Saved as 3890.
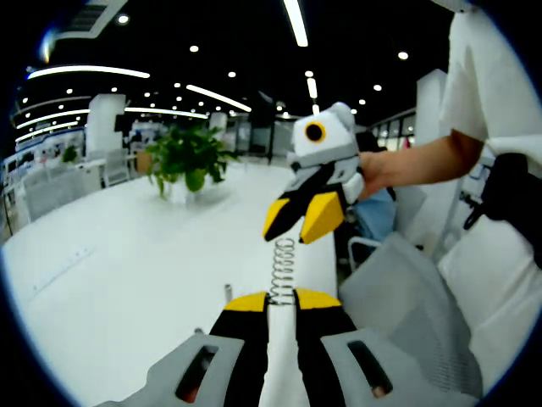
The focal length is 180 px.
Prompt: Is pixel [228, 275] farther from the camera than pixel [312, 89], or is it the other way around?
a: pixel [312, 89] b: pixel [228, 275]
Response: a

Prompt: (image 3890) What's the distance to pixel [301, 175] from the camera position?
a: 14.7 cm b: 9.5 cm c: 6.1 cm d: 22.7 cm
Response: d

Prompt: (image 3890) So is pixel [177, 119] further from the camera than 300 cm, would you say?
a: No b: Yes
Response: b

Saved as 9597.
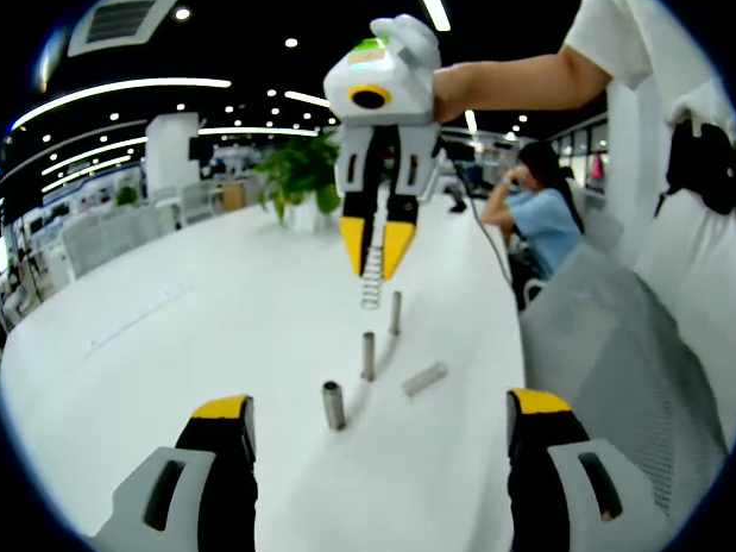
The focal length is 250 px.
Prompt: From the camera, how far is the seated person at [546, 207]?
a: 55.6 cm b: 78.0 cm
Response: b

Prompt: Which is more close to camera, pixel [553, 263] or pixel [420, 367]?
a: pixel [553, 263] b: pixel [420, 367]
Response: b

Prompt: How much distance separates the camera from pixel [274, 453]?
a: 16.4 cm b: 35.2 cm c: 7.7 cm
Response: a

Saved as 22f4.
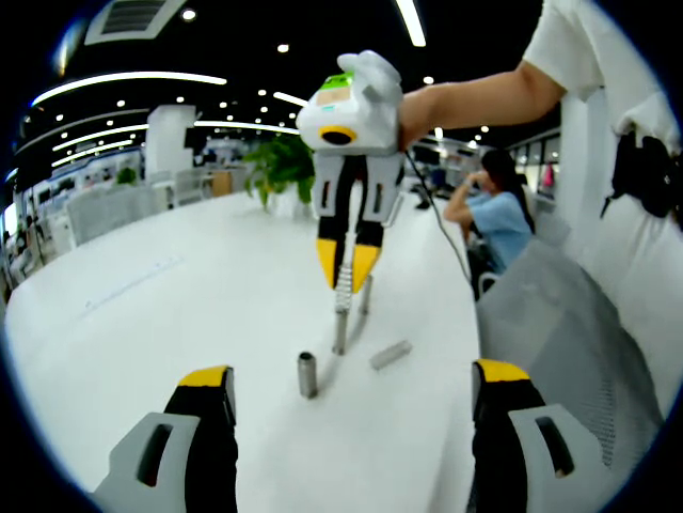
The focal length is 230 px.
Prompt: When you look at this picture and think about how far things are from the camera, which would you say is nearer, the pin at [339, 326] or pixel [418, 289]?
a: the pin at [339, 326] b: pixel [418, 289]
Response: a

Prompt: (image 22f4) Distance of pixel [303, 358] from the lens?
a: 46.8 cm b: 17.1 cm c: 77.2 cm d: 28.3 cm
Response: b

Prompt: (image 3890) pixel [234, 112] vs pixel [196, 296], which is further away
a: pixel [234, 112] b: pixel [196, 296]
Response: a

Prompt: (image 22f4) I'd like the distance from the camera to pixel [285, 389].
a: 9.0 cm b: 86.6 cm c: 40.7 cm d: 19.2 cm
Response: d

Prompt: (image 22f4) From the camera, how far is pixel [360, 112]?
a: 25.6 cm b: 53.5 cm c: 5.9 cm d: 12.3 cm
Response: d

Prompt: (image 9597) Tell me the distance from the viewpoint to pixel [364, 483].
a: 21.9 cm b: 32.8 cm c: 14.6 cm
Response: c

